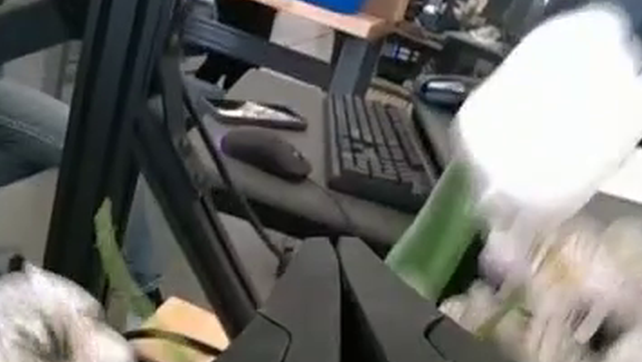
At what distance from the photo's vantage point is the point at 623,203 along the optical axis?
0.79 m

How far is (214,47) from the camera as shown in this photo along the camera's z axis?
2.64 meters

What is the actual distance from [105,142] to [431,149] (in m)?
0.62

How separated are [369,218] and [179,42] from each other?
444mm

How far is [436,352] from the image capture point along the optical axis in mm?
66

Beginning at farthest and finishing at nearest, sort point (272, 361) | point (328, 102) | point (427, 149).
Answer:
point (328, 102)
point (427, 149)
point (272, 361)

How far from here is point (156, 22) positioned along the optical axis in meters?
0.28

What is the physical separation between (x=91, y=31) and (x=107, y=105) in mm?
39

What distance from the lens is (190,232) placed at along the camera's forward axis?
30.9 cm

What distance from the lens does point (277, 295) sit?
79mm

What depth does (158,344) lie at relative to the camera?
0.46 meters

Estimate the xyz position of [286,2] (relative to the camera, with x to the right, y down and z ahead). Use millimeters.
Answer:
(-116, -592, 1921)

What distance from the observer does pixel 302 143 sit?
853 millimetres

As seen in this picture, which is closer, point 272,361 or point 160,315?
point 272,361

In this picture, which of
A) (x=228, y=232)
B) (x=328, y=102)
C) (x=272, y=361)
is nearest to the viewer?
(x=272, y=361)

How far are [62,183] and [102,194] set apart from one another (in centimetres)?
2.6

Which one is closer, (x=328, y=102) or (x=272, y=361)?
(x=272, y=361)

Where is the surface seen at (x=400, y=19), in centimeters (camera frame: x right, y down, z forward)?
(30.8, -63.4, 229.2)

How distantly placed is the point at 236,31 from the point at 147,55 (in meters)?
2.39

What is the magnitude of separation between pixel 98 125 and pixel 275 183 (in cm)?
40.5

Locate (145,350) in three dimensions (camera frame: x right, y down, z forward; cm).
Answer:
(-13.9, 13.3, 45.3)

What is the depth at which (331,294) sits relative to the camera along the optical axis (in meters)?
0.08

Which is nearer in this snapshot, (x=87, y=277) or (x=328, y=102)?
(x=87, y=277)
